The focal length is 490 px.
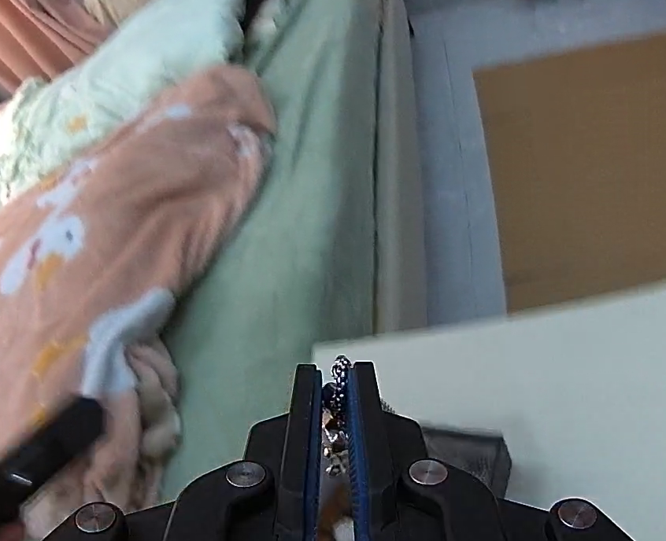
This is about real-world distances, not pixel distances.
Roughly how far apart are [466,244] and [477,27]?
2.717 ft

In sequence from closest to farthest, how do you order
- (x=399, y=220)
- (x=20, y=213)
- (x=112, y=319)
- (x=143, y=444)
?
(x=143, y=444) < (x=112, y=319) < (x=399, y=220) < (x=20, y=213)

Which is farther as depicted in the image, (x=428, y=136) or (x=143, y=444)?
(x=428, y=136)

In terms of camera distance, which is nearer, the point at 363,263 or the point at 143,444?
the point at 143,444

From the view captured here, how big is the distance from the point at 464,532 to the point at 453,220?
91.1 centimetres

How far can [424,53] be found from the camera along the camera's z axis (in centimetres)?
134.6

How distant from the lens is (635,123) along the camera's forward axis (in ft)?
2.776

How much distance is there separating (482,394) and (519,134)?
34.06 inches

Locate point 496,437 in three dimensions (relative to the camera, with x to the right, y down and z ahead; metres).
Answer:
(0.075, 0.077, 0.205)

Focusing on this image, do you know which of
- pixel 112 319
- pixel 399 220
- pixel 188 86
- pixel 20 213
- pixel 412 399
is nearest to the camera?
pixel 412 399

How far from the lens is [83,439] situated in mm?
136

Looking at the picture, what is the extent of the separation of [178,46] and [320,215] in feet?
1.492

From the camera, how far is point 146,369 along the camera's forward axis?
0.371 metres

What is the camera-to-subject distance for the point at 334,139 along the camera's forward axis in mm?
532

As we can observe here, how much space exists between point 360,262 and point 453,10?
1327mm

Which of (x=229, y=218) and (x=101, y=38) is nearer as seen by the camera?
(x=229, y=218)

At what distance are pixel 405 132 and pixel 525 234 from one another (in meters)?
0.289

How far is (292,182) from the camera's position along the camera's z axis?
19.73 inches

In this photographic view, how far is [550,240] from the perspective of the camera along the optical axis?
81.0cm

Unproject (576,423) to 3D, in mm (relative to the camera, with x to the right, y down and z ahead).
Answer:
(138, 87, 241)

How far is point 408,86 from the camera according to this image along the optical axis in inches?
39.85

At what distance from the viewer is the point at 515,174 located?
36.67 inches

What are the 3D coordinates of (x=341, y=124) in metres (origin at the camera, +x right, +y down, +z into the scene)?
(0.010, -0.172, 0.555)
